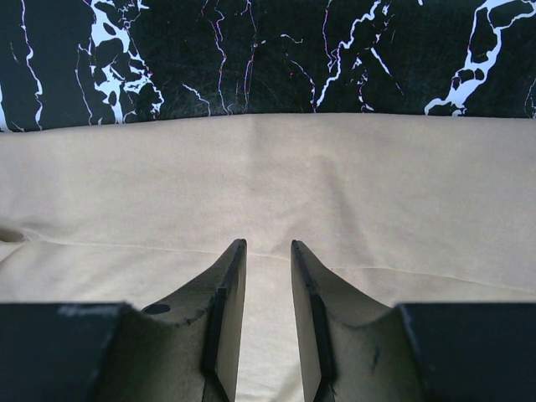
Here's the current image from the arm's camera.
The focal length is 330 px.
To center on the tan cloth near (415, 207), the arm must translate right.
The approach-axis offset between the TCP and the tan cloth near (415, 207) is 50 millimeters.
